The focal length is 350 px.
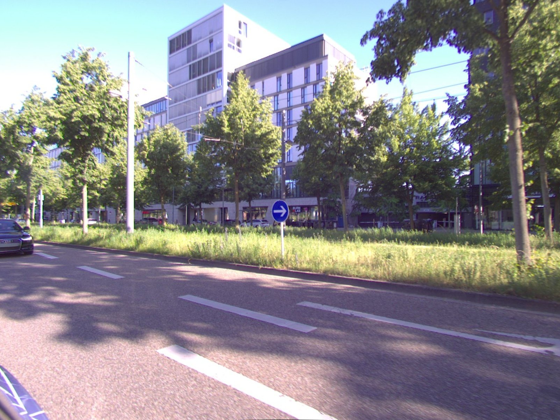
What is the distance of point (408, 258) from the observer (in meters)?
7.43

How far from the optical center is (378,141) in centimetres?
1978

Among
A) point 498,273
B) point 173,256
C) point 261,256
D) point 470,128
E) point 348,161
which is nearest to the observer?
point 498,273

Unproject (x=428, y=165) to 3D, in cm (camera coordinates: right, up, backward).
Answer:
(1238, 363, -2878)

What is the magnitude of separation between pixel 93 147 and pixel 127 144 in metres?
3.51

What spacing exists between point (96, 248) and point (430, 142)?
24.2m

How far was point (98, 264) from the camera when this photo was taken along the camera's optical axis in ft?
37.6

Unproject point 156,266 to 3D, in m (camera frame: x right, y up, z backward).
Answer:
(-3.72, -1.64, -10.59)

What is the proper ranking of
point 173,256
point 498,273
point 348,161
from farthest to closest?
1. point 348,161
2. point 173,256
3. point 498,273

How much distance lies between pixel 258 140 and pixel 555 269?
74.0 feet

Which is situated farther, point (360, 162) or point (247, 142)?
point (247, 142)

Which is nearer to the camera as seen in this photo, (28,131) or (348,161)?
(348,161)

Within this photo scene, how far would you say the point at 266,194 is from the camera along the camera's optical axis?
4444cm

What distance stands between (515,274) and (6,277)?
1150cm

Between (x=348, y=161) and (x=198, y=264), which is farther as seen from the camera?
(x=348, y=161)

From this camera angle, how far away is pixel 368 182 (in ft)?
99.3

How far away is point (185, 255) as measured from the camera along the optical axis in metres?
11.4

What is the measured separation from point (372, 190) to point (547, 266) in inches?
1110

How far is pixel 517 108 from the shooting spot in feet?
21.3

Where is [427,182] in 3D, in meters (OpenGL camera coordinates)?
(12.60, 2.26, -29.55)

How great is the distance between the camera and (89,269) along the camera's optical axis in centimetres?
1002

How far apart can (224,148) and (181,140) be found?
22.7ft

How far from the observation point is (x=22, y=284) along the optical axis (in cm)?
800
